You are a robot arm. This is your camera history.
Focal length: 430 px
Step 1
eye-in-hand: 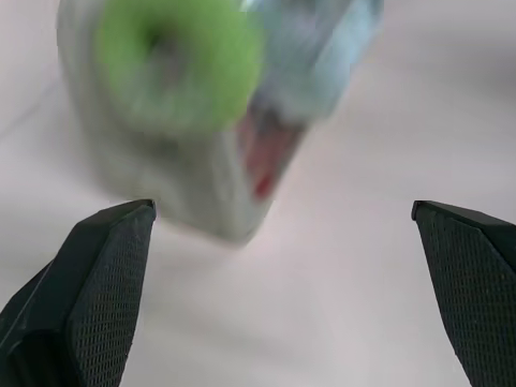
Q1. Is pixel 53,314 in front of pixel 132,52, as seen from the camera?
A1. Yes.

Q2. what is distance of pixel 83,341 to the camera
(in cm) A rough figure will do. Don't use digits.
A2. Six centimetres.

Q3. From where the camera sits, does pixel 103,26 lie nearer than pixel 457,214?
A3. No.

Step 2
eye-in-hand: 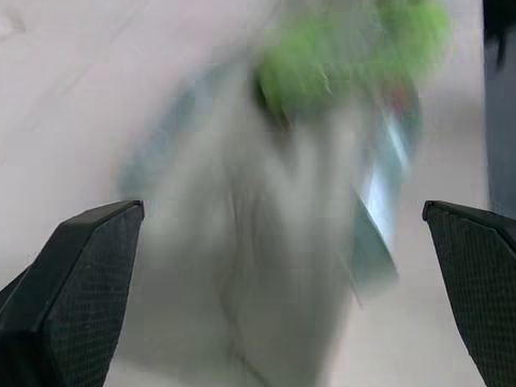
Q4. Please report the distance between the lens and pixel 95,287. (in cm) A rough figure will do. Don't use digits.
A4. Seven centimetres.

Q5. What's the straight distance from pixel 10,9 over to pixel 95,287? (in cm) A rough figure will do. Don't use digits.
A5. Fifty-two centimetres.

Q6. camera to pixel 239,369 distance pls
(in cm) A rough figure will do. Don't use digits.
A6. Twenty-three centimetres.

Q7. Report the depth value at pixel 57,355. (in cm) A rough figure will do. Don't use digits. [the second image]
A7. Six centimetres.

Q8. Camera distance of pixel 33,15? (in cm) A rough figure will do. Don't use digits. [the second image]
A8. Forty-six centimetres.

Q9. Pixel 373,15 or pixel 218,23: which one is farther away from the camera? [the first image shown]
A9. Pixel 373,15.

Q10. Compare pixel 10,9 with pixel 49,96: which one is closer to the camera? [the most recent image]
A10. Pixel 49,96.

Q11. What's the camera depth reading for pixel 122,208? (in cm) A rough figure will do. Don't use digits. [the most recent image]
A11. Nine centimetres.

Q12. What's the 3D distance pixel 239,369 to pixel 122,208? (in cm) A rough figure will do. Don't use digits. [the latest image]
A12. Seventeen centimetres.

